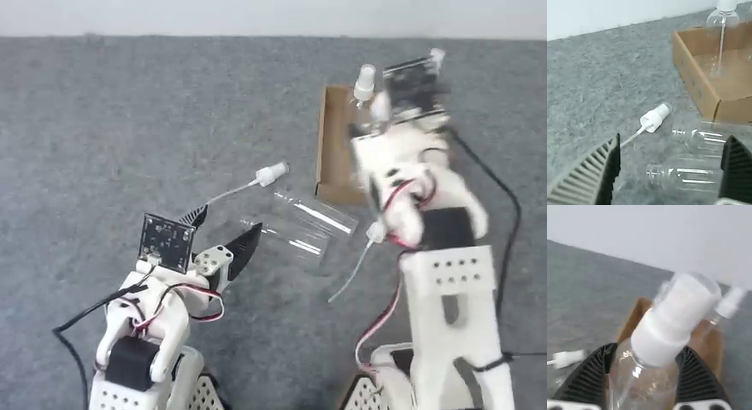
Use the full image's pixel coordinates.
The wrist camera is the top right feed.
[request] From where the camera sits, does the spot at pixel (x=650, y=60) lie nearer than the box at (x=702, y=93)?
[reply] no
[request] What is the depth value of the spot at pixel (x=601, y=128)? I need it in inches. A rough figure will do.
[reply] about 10 in
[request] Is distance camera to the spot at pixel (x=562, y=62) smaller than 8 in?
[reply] no
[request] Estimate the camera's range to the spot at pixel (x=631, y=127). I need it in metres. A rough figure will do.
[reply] about 0.26 m
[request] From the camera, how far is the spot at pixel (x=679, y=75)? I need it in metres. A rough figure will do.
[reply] about 0.33 m
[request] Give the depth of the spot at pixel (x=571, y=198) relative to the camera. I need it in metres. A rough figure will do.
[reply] about 0.08 m
